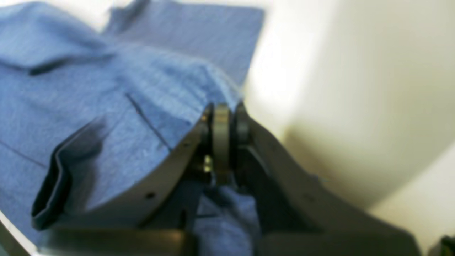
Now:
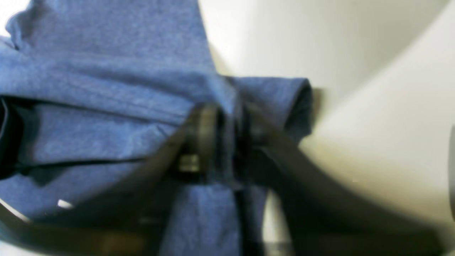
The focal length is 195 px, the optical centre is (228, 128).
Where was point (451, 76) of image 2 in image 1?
[437, 214]
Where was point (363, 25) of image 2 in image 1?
[368, 164]
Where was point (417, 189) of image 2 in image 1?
out of view
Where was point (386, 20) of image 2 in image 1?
[386, 163]
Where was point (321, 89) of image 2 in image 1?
hidden
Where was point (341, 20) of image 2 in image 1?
[351, 158]
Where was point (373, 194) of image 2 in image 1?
out of view
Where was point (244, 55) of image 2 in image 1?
hidden
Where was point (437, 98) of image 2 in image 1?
[426, 230]
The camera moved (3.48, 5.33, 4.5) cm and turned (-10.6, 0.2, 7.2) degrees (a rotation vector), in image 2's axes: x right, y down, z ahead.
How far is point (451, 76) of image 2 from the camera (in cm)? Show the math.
In image 1: (437, 214)
Lens distortion: too large to triangulate
Estimated depth ≈ 12.4 cm
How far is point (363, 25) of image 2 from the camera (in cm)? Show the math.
In image 1: (368, 164)
Lens distortion: small
Corrected for the turn = (368, 164) rotated by (10.6, -0.2, -7.2) degrees = (367, 110)
Shift in y = 110 - 25 = 85 px
Pixels from centre = 110 - 128 = -18 px
Depth = (focal length * move down - pixels from centre * move ahead) / shift = (195 * 5.33 - (-18) * 4.5) / 85 = (1039.35 - (-81)) / 85 = 1120.35 / 85 = 13.2 cm
